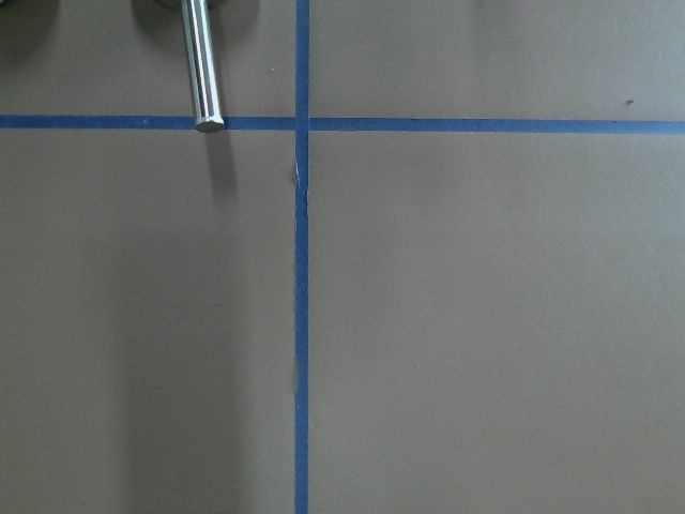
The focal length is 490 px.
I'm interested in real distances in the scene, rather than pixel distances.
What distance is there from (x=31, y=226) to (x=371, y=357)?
271mm

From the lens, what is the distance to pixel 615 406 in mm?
382

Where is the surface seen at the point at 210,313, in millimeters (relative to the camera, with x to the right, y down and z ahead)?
(-100, 43, 370)

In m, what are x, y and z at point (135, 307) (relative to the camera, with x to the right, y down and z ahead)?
(-0.155, 0.039, 0.368)

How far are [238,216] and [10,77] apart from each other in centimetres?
19.8

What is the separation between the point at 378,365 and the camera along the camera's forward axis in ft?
1.229

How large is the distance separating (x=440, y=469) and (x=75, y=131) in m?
0.374

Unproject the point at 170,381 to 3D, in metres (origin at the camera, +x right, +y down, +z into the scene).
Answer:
(-0.129, 0.094, 0.369)

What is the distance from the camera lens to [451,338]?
0.377 meters

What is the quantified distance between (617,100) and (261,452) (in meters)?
0.384

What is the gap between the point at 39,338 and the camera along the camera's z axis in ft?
1.197

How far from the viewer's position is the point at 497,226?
0.380m

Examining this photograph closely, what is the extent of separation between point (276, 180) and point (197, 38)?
0.109 metres

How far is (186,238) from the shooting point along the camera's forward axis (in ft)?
1.215

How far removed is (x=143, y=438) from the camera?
36.7 cm

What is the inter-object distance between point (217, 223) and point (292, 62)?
0.440 feet

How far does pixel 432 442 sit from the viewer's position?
375mm

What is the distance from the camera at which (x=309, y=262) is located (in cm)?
37.4
